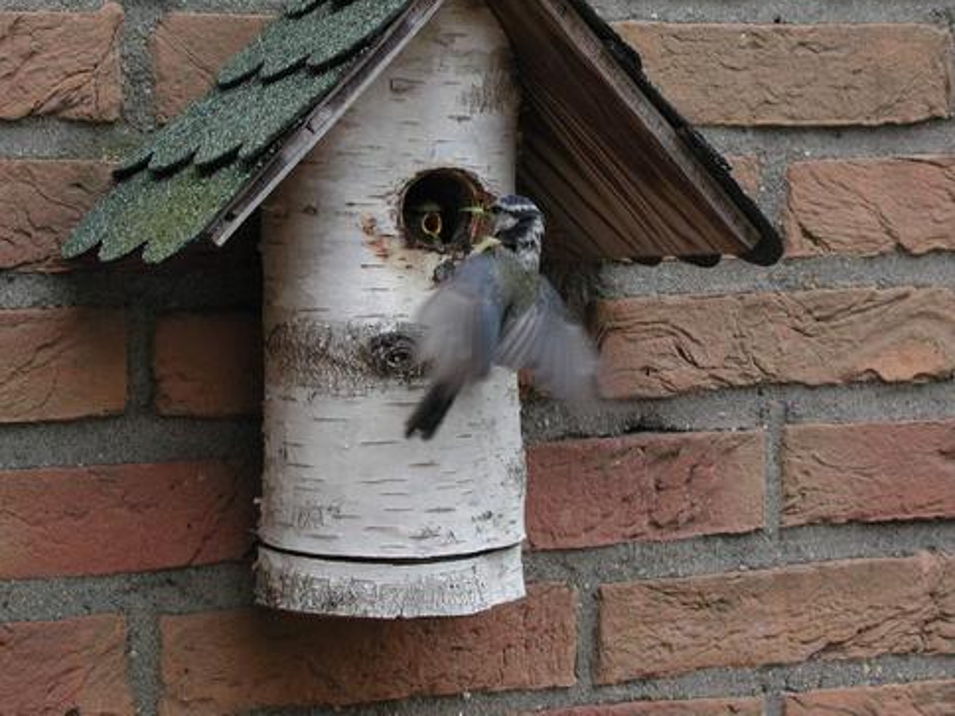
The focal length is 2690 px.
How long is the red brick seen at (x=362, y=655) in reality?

Around 0.21 m long.

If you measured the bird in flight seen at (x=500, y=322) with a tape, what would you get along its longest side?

It comes to about 0.12 m.

